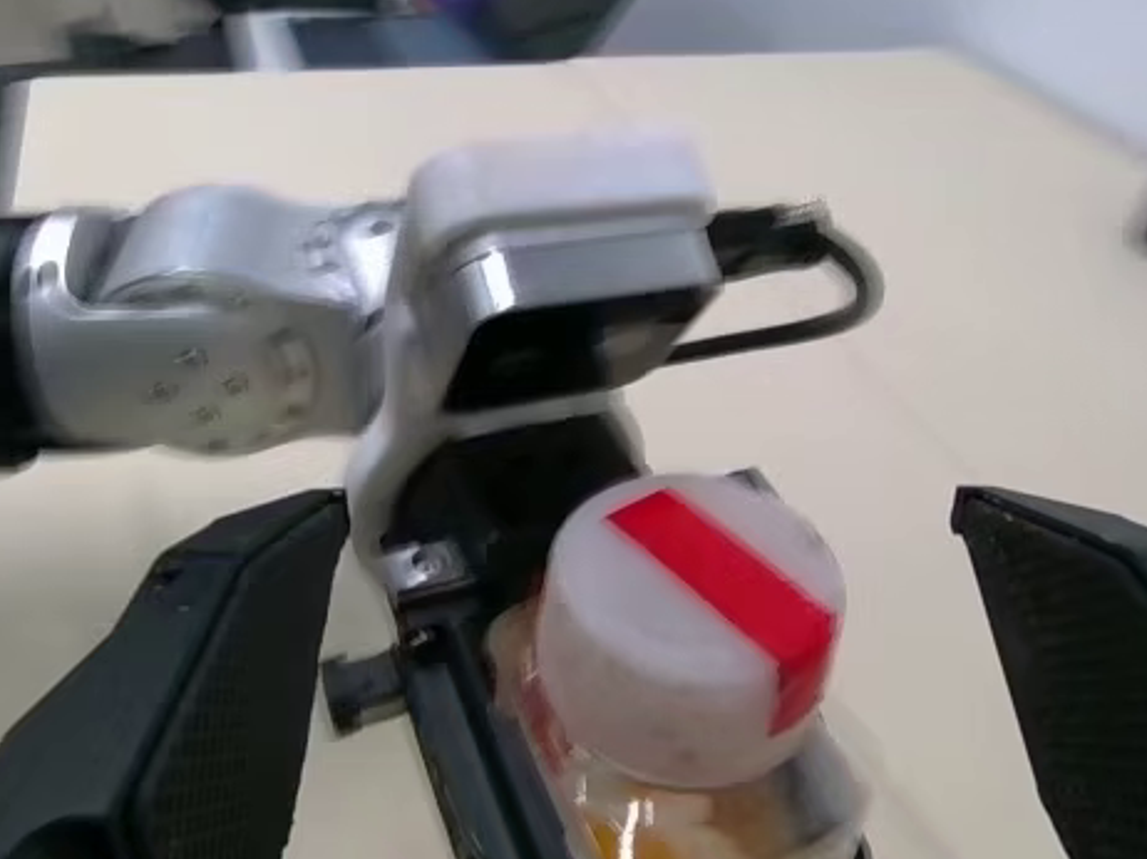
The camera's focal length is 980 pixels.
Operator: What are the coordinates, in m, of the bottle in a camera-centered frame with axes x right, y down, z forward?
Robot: (0.013, 0.030, 0.119)
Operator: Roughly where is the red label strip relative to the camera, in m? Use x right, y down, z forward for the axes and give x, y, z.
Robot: (0.030, 0.025, 0.121)
